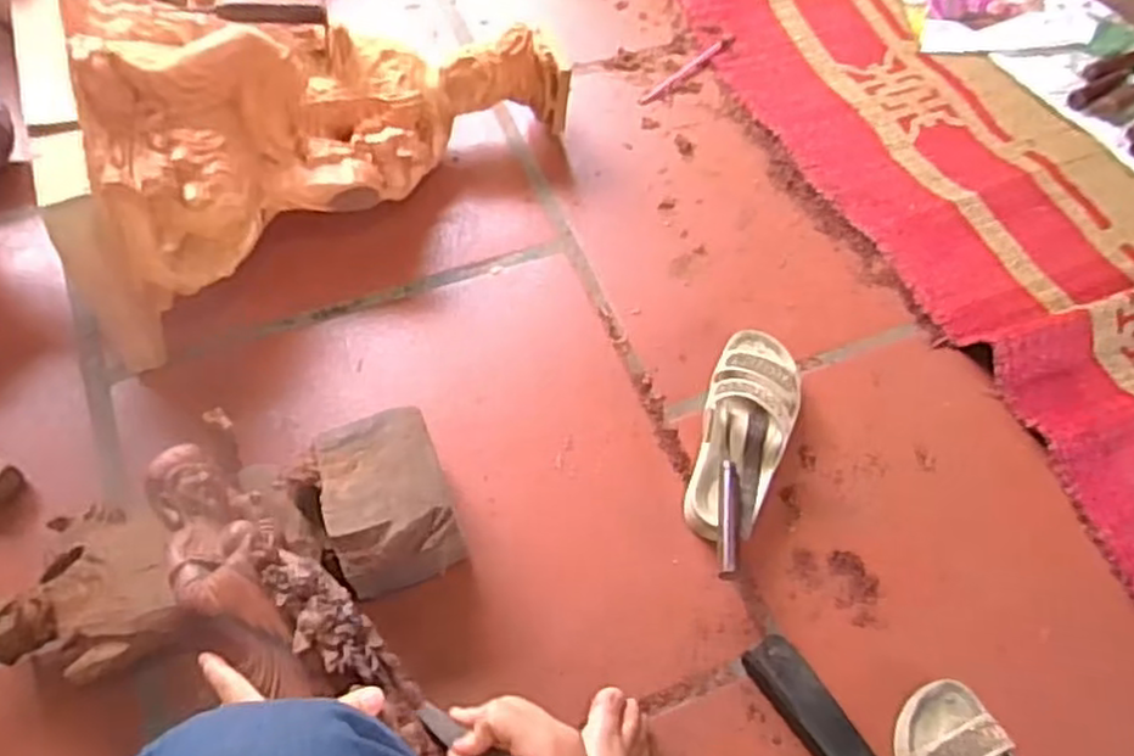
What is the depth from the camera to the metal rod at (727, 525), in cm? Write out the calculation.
Edge pixels: (730, 461), (728, 577)
Real span across the line of sight ≈ 10.8 cm
Span in pixels = √((730 - 728)² + (577 - 461)²) = 116 px
Focal length ≈ 860 px
Depth = focal length · real span / span in pixels = 860 · 10.8 / 116 = 80.1 cm
